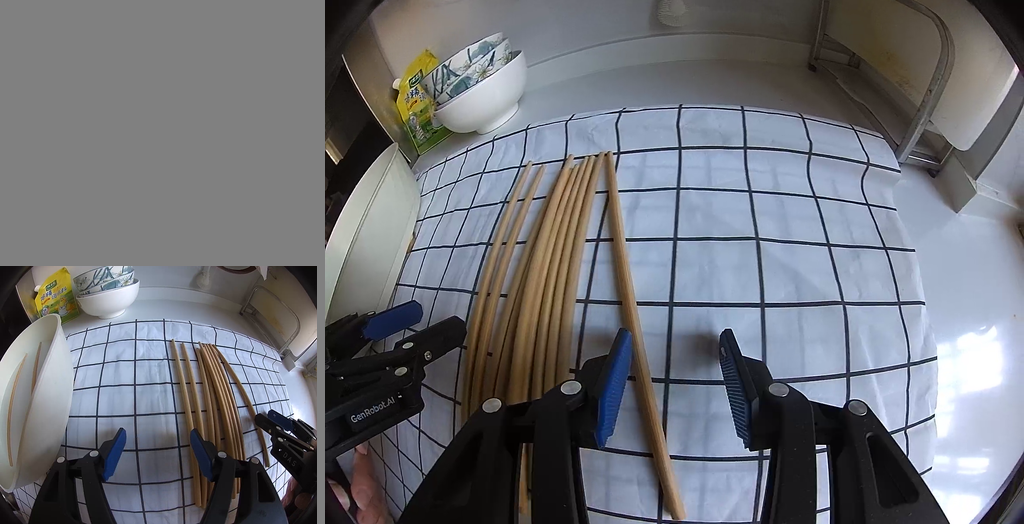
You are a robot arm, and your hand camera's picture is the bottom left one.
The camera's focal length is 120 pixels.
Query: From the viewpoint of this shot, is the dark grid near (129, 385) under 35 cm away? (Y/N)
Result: Y.
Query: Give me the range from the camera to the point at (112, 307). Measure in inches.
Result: ~6.5 in.
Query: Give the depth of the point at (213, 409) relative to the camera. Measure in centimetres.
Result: ~14.3 cm.
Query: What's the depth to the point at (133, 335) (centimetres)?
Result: ~17.3 cm.
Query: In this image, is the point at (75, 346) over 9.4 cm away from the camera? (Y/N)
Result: Y.
